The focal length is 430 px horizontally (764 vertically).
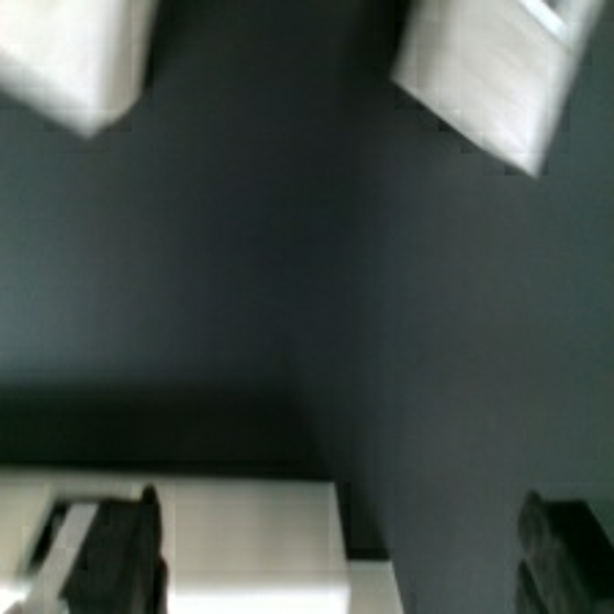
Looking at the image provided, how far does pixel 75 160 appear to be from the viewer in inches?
5.03

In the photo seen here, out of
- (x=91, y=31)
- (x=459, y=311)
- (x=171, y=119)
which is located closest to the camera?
(x=91, y=31)

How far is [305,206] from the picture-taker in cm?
13.8

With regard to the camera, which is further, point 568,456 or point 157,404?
point 568,456

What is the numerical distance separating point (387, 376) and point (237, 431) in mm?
54

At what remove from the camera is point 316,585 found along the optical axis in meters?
0.127

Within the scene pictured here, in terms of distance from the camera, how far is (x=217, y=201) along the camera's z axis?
0.134m

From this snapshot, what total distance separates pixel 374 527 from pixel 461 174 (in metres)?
0.079

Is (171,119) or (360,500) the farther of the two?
(360,500)

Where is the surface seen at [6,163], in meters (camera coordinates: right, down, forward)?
(-0.088, -0.023, 0.126)

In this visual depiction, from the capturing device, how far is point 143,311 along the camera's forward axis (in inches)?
5.43

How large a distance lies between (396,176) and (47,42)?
0.096 meters

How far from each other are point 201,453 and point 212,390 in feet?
0.046

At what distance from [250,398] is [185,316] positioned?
0.088ft

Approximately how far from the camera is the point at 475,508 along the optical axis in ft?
0.547

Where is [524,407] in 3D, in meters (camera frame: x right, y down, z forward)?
(0.079, 0.022, 0.161)

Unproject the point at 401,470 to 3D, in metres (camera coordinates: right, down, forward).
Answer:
(0.033, 0.035, 0.160)

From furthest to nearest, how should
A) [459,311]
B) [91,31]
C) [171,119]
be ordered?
[459,311] > [171,119] > [91,31]

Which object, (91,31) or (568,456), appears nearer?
(91,31)

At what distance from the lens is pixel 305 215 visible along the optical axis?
0.138m

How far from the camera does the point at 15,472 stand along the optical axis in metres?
0.142

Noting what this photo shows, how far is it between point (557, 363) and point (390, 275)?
0.067m

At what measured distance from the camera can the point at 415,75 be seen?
122 mm
